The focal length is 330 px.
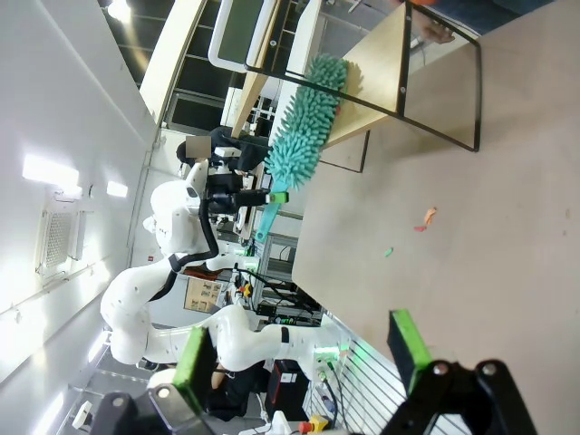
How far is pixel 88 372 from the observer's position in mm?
3284

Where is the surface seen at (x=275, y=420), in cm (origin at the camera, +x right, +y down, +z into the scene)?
(-5.8, 73.1, 107.2)

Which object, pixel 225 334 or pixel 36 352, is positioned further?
pixel 36 352

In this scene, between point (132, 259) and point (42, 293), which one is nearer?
point (42, 293)

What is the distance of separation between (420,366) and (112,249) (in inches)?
195.86

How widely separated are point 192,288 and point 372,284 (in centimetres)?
286.4

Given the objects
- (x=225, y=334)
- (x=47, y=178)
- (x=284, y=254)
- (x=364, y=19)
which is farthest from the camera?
(x=284, y=254)

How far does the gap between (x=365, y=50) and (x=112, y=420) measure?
60.3cm

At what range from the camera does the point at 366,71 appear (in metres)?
0.49

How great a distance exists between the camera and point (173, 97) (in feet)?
15.65

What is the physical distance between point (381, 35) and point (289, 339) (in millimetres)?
847

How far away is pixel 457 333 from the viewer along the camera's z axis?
1.339ft

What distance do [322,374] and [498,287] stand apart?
74.3cm

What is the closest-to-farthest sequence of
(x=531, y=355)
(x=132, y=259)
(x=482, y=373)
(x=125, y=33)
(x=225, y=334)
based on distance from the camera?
1. (x=482, y=373)
2. (x=531, y=355)
3. (x=225, y=334)
4. (x=125, y=33)
5. (x=132, y=259)

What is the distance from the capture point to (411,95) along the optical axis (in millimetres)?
639

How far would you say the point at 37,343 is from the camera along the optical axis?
6.818 feet

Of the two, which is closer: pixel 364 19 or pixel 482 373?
pixel 482 373

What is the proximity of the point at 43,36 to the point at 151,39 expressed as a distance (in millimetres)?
3138

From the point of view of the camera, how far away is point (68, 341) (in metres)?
2.90

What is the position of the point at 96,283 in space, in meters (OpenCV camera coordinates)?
(-2.550, 0.774, 3.730)

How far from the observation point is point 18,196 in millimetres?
1749

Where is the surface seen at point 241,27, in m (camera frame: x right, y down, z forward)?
(-0.069, -0.274, 0.396)

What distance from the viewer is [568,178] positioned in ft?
0.90
